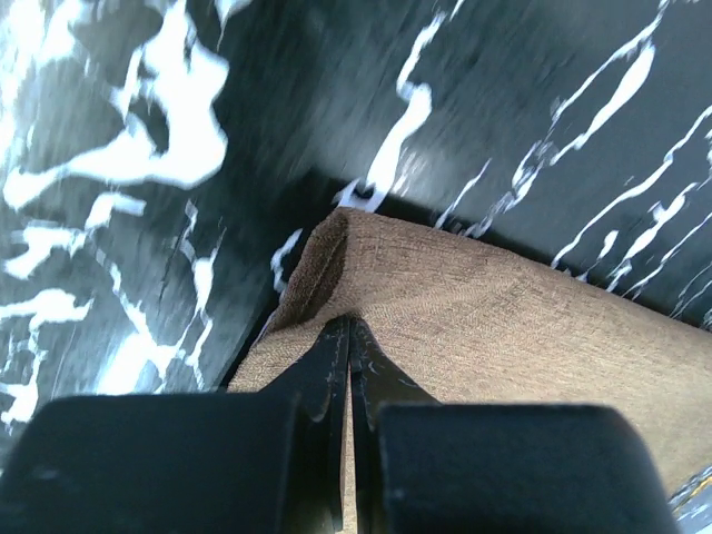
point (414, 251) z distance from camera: 13.5 cm.
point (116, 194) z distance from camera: 10.3 cm.
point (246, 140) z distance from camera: 10.6 cm.
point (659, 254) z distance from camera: 19.0 cm.
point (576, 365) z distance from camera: 21.2 cm.
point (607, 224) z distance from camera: 16.7 cm.
